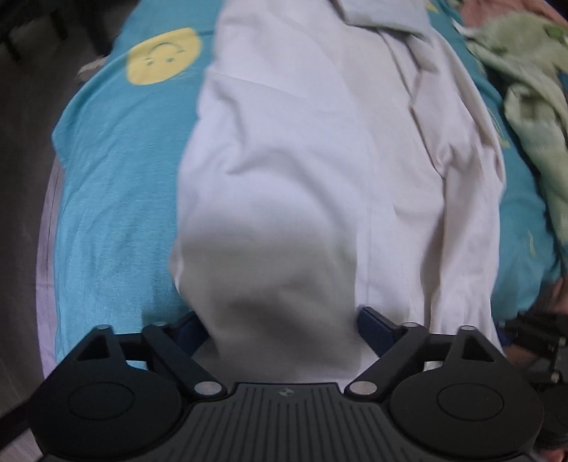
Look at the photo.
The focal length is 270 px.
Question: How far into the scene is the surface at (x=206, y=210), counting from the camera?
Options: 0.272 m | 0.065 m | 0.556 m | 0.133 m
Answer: 0.133 m

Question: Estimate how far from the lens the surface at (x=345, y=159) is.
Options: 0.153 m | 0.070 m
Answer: 0.153 m

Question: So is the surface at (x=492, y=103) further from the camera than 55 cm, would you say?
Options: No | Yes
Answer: No

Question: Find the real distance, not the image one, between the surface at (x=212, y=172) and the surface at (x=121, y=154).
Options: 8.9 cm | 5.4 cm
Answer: 8.9 cm

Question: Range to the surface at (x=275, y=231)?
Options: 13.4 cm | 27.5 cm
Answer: 13.4 cm

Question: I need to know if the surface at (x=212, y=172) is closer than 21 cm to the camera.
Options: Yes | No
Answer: Yes

